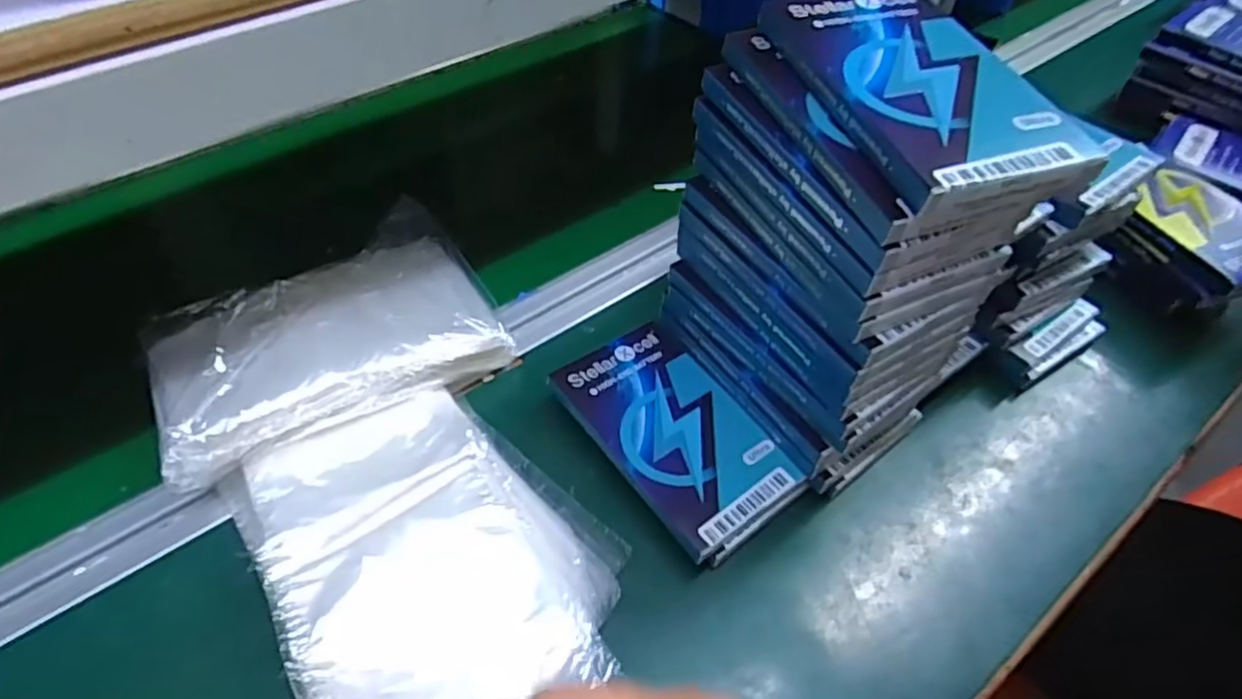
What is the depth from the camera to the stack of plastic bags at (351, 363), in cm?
40.3
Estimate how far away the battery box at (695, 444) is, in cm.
37.7
